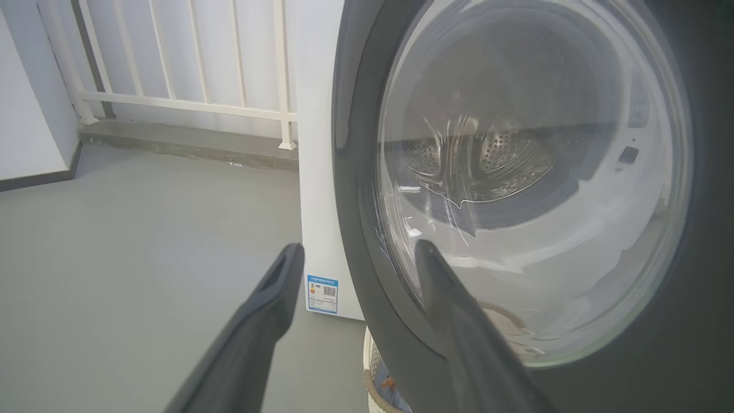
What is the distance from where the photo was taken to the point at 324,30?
0.373 meters

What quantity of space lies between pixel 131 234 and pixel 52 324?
296 mm

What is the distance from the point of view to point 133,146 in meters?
1.184

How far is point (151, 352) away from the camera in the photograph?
52.7cm

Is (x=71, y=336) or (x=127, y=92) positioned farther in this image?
(x=127, y=92)

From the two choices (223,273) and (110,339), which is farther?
(223,273)

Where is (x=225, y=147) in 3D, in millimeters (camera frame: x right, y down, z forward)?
(-546, -205, 1100)

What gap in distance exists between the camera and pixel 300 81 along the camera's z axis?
39.5 centimetres

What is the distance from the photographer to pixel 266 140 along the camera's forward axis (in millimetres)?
1178

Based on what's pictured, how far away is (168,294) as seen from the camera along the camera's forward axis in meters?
0.645

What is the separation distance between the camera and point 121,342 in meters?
0.532

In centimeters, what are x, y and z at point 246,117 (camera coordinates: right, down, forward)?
(-48.5, -33.9, 115.1)

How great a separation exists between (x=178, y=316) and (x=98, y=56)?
41.71 inches

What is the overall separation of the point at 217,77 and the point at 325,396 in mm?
1080

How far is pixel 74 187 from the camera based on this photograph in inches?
37.63

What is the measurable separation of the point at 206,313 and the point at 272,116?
735 mm

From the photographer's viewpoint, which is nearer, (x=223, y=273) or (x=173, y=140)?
(x=223, y=273)
